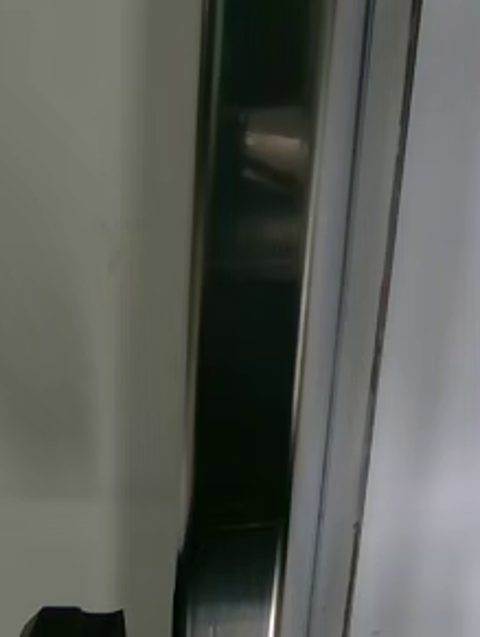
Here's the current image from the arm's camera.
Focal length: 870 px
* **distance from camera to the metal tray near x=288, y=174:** 7.7 cm
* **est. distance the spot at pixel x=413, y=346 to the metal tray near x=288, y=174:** 4.7 cm
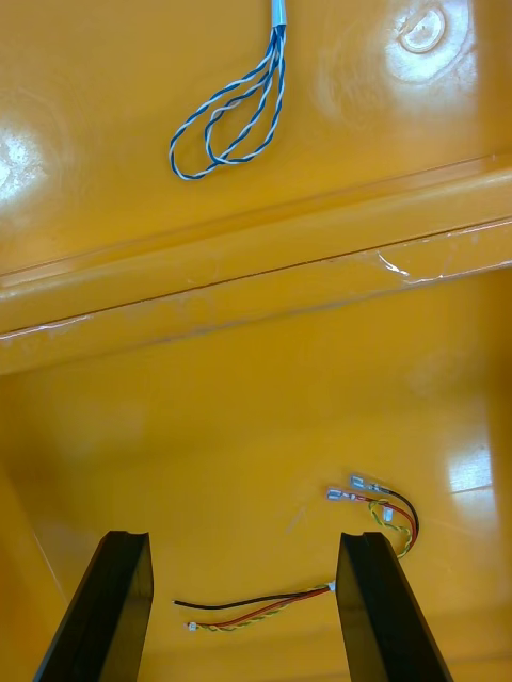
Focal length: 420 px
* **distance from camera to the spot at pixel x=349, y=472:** 23.8 cm
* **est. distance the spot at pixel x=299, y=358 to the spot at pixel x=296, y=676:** 23.4 cm
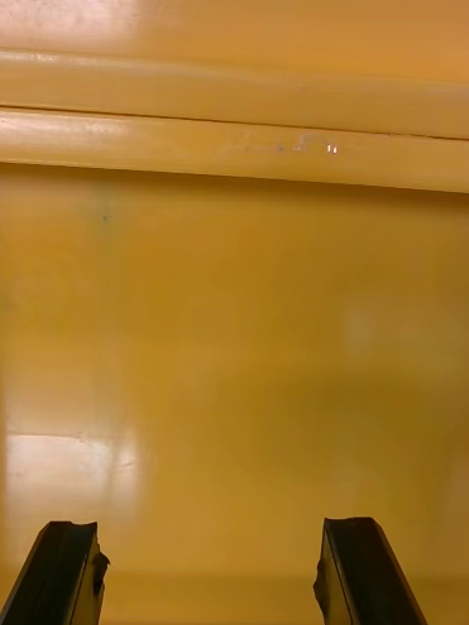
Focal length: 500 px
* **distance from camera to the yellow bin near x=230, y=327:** 23.4 cm
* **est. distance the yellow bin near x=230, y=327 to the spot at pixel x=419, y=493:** 14.3 cm
